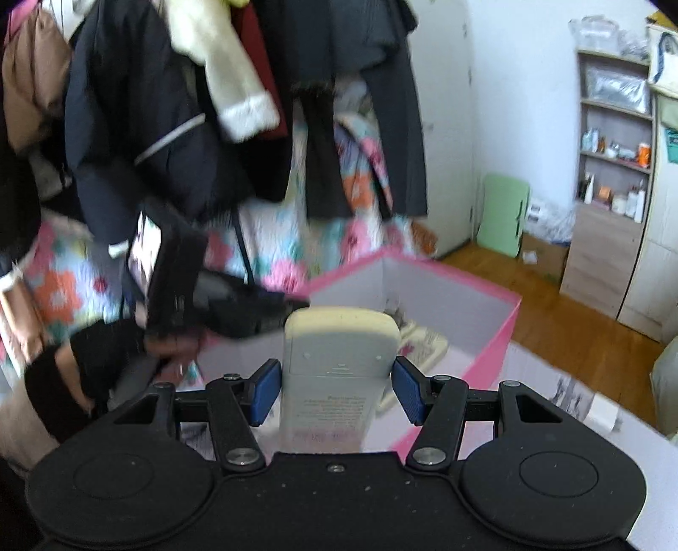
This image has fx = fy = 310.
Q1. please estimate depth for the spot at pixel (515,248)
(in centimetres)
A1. About 206.4 cm from the camera.

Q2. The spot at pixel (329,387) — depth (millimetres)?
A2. The camera is 122 mm from the spot at pixel (329,387).

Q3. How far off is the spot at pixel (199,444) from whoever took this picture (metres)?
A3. 0.298 m or so.

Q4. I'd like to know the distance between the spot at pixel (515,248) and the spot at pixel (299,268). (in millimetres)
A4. The distance is about 1839 mm.

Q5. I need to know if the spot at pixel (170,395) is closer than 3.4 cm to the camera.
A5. no

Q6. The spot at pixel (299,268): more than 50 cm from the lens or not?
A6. yes

